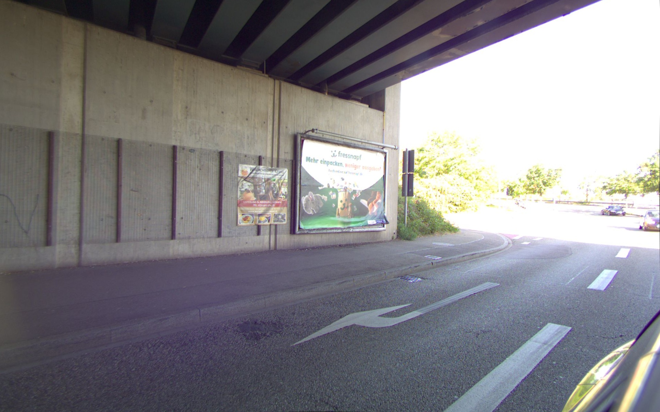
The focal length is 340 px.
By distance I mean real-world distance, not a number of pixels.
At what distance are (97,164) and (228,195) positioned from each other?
271 centimetres

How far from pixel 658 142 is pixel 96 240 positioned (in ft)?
207

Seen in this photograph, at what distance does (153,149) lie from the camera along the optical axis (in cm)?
724

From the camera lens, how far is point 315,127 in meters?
9.21

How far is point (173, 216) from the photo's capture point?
24.5 ft

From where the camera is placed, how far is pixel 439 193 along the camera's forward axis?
48.9 metres

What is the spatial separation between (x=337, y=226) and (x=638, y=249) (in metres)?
10.7

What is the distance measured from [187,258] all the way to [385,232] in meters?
6.93

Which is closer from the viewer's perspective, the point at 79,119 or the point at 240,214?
the point at 79,119

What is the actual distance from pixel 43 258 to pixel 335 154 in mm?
7285

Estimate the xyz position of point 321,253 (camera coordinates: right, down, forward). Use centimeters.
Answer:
(-12, 128, 888)

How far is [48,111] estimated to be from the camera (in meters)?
6.10

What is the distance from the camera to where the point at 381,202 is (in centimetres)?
1175

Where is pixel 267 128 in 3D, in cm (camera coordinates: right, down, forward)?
(-153, -188, 904)

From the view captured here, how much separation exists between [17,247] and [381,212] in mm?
9244

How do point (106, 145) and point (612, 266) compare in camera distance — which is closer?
point (106, 145)

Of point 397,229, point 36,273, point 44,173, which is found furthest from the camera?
point 397,229

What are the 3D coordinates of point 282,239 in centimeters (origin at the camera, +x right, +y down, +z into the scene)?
(-118, 99, 934)

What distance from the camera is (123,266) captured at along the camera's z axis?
21.4 ft

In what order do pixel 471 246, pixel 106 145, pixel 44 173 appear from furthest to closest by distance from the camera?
pixel 471 246 > pixel 106 145 > pixel 44 173

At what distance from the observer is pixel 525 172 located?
60.4 meters

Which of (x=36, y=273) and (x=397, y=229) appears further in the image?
(x=397, y=229)

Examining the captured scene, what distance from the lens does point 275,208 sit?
30.0 ft
